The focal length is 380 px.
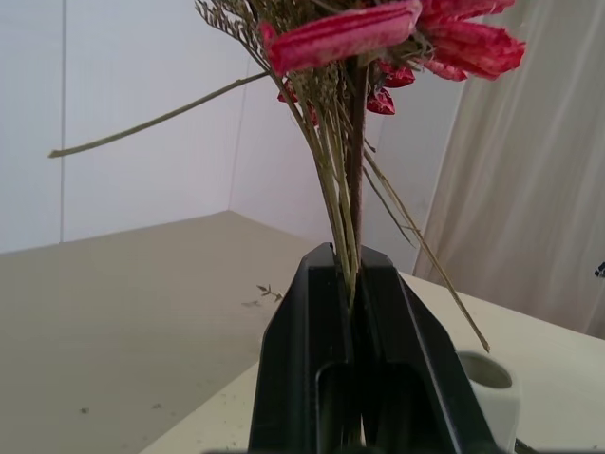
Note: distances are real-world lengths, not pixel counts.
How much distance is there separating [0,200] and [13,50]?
0.194 metres

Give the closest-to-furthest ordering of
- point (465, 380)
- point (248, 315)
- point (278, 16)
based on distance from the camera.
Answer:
point (465, 380), point (278, 16), point (248, 315)

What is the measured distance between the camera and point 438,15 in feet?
0.250

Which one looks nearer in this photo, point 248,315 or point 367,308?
point 367,308

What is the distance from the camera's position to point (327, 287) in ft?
0.234

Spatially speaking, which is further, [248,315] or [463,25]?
[248,315]

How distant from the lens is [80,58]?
0.532m

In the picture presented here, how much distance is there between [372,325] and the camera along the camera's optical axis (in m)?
0.065

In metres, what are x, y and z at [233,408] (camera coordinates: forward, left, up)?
(0.326, 0.061, -0.160)

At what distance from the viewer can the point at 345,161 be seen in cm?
7.6

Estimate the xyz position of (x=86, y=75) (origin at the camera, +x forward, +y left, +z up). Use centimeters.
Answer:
(54.6, 31.8, 22.4)

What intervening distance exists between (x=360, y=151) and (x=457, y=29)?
0.104 ft

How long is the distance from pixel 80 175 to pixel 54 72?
15.1 centimetres

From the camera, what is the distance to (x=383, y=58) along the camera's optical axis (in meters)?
0.079

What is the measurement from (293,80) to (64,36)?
1.901 feet

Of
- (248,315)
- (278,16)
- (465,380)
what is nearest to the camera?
(465,380)

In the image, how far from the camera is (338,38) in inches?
2.64

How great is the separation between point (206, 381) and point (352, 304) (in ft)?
1.070

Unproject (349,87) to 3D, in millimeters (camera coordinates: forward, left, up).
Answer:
(80, -10, 30)

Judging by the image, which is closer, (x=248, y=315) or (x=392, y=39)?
(x=392, y=39)

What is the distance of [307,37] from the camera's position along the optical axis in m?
0.066

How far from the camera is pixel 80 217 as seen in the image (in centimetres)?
60.3

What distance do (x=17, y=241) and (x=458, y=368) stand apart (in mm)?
641
